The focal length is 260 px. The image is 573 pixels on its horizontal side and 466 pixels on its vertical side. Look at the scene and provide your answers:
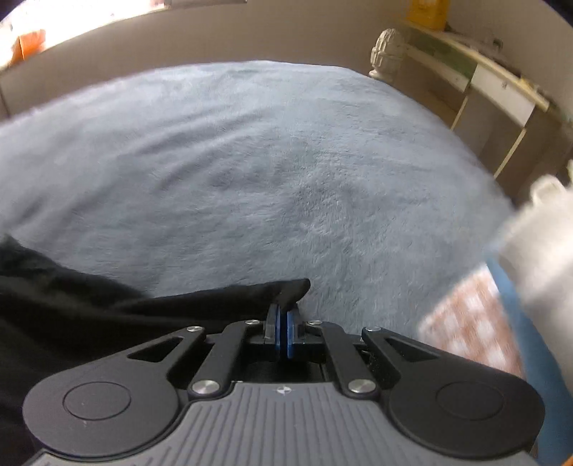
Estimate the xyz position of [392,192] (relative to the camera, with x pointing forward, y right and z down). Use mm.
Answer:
(241, 104, -54)

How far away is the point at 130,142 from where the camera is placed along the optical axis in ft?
0.795

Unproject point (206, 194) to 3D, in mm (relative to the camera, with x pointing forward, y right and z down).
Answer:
(213, -66, -44)

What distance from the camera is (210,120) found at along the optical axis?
0.896 ft

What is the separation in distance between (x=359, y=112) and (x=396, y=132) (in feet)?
0.190

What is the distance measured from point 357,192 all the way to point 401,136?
0.486 feet

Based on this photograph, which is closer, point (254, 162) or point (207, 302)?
point (207, 302)

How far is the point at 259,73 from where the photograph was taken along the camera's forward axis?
0.368m

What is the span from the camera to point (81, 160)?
222mm

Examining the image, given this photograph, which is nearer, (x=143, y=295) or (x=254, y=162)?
(x=143, y=295)

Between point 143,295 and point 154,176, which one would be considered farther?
point 154,176

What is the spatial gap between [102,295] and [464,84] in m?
1.062

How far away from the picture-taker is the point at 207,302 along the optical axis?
0.141 meters

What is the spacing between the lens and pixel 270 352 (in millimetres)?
87

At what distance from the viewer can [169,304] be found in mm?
136

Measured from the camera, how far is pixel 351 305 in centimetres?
17.4

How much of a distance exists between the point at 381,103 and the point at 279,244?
31.8 cm

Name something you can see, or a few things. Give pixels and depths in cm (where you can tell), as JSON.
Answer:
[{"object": "black T-shirt", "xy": [90, 312]}, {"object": "fluffy blanket", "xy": [287, 179], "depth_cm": 23.3}, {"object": "white bedpost knob", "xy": [389, 54], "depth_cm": 46.6}, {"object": "checked fabric", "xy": [473, 315]}]
